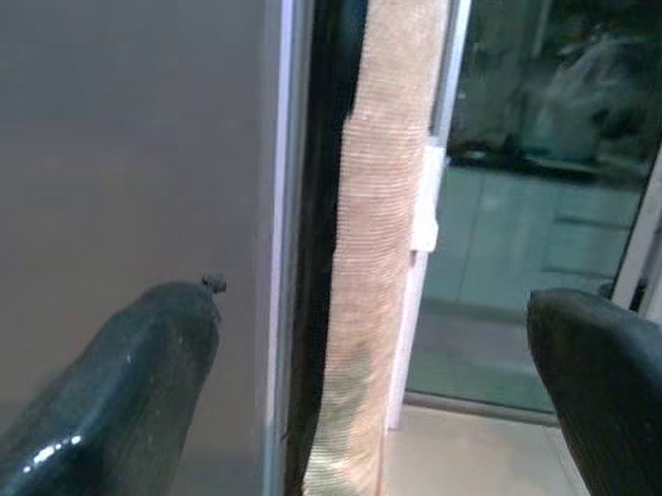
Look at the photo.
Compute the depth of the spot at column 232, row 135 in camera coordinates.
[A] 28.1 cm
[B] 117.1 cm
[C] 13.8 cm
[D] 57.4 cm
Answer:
[C] 13.8 cm
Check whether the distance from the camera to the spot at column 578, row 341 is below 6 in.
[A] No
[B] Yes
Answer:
[B] Yes
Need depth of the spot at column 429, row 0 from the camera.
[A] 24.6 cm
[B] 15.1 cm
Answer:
[B] 15.1 cm
